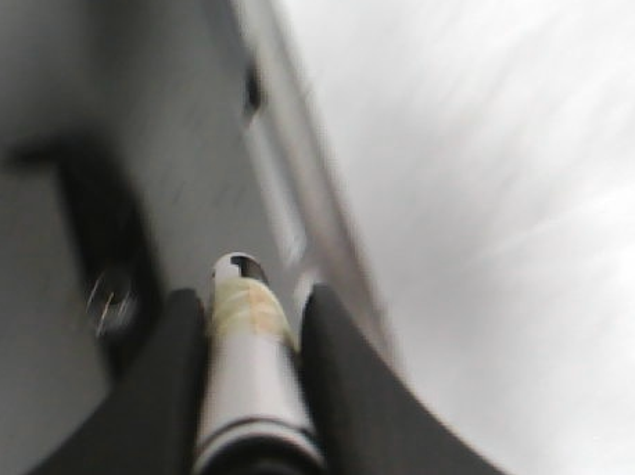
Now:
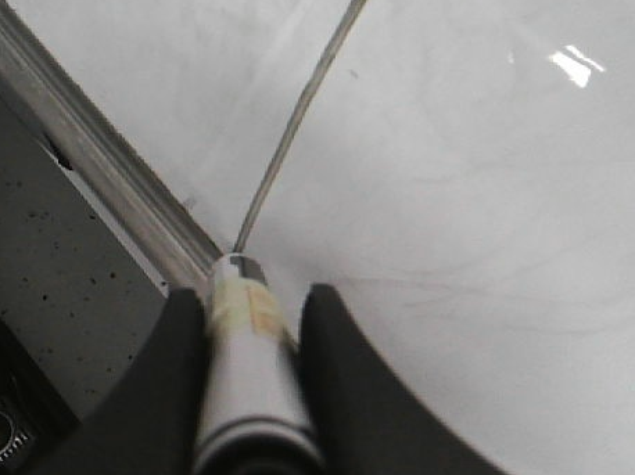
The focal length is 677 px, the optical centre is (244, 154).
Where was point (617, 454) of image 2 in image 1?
out of view
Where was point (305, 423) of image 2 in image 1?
on the gripper
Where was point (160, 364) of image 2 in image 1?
on the gripper
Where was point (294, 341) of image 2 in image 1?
on the gripper
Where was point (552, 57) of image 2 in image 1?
out of view
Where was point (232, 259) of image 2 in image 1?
on the gripper
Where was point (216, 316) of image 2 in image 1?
on the gripper
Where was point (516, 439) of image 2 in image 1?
out of view
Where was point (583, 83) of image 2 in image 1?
out of view
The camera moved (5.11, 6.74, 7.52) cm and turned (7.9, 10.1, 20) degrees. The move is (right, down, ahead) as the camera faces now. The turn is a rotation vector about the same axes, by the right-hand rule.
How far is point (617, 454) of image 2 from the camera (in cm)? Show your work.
Same point in image 1: out of view, so can't triangulate
Estimated depth ≈ 15.8 cm
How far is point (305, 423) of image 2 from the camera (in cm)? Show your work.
Same point in image 1: it moves with the camera, so can't triangulate
Estimated depth ≈ 7.3 cm
